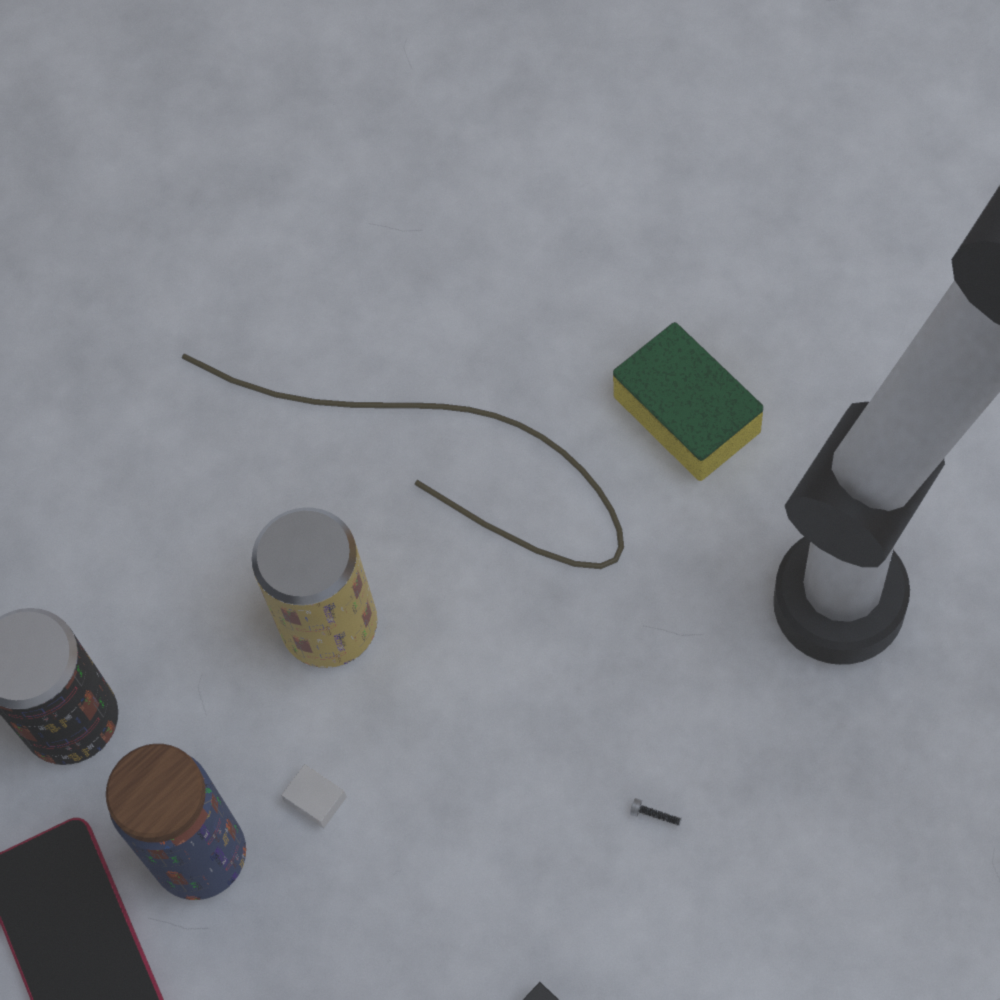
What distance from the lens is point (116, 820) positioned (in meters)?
1.25

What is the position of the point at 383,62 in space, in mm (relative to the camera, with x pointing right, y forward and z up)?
(-89, 1641, 333)

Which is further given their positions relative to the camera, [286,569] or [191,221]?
[191,221]

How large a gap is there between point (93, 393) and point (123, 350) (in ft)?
0.13

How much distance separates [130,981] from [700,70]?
779mm

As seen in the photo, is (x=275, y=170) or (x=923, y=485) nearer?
(x=923, y=485)

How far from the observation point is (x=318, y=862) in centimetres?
138.5

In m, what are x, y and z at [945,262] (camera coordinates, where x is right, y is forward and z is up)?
(0.318, 1.539, 0.169)

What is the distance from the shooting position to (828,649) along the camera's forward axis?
139.3cm

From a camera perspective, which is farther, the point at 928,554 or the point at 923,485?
the point at 928,554

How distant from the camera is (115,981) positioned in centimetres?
135.3

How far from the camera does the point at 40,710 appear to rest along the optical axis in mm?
1324

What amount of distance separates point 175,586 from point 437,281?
0.29 meters

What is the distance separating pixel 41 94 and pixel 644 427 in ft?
1.78

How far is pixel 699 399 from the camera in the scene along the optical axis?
4.797 ft

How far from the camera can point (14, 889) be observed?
1382mm

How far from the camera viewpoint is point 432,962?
53.31 inches

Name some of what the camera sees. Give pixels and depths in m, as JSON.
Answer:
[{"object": "sponge", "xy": [687, 401], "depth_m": 1.462}]
